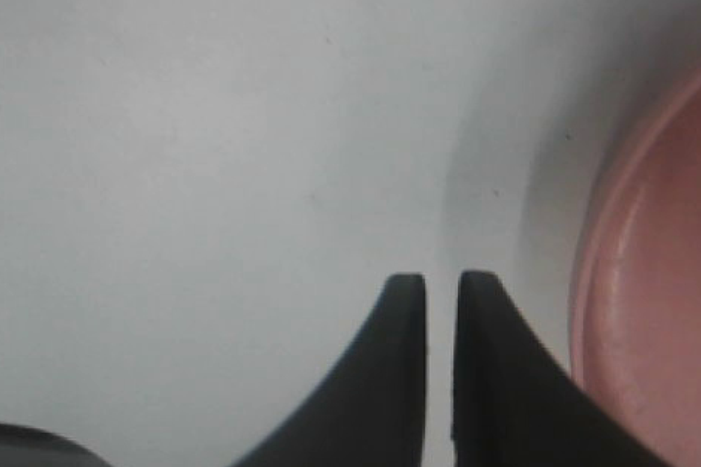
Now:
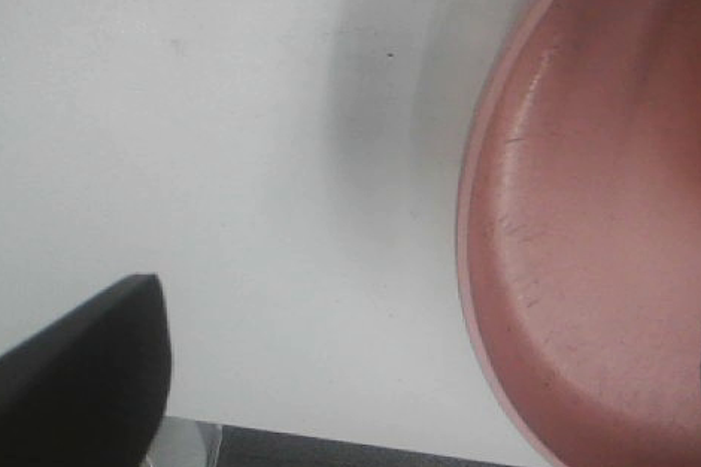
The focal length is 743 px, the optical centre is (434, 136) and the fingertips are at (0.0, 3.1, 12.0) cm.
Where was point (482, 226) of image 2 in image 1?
[591, 341]
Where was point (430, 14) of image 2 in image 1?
[530, 155]
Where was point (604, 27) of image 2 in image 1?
[692, 160]
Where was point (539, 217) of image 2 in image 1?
[644, 333]
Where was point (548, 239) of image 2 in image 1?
[651, 349]
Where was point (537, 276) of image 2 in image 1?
[644, 384]
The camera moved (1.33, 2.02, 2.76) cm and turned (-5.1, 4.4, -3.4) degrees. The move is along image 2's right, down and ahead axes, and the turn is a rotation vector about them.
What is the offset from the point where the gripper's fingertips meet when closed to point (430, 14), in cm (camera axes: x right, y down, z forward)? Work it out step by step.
In image 1: (530, 155)
Lens distortion: small
With the camera's turn undone = (530, 155) rotated by (5.1, -4.4, 3.4) degrees = (473, 93)
Parallax in y = 93 - 14 = 79 px
Pixels from centre = 93 - 136 = -43 px
Depth = (focal length × move down - pixels from centre × move ahead) / parallax = (743 × 2.02 - (-43) × 2.76) / 79 = (1500.86 - (-118.68)) / 79 = 1619.54 / 79 = 20.5 cm
Right of the camera = (x - centre x) × depth / focal length = (430 - 434) × 20.5 / 743 = -0.1 cm
Down from the camera = (y - centre y) × depth / focal length = (14 - 136) × 20.5 / 743 = -3.4 cm
Offset = (right, down, depth) - fingertips = (-0.1, -3.4, 20.5) - (0.0, 3.1, 12.0) = (-0.1, -6.5, 8.5) cm
Would the fingertips close on that exact spot? no
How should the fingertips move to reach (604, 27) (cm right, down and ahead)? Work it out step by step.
In image 1: (692, 160)
Lens distortion: small
With the camera's turn undone = (692, 160) rotated by (5.1, -4.4, 3.4) degrees = (630, 107)
Parallax in y = 107 - 27 = 80 px
Pixels from centre = 107 - 136 = -29 px
Depth = (focal length × move down - pixels from centre × move ahead) / parallax = (743 × 2.02 - (-29) × 2.76) / 80 = (1500.86 - (-80.04)) / 80 = 1580.9 / 80 = 19.8 cm
Right of the camera = (x - centre x) × depth / focal length = (604 - 434) × 19.8 / 743 = 4.5 cm
Down from the camera = (y - centre y) × depth / focal length = (27 - 136) × 19.8 / 743 = -2.9 cm
Offset = (right, down, depth) - fingertips = (4.5, -2.9, 19.8) - (0.0, 3.1, 12.0) = (4.5, -6.0, 7.8) cm
Would the fingertips close on that exact spot? no
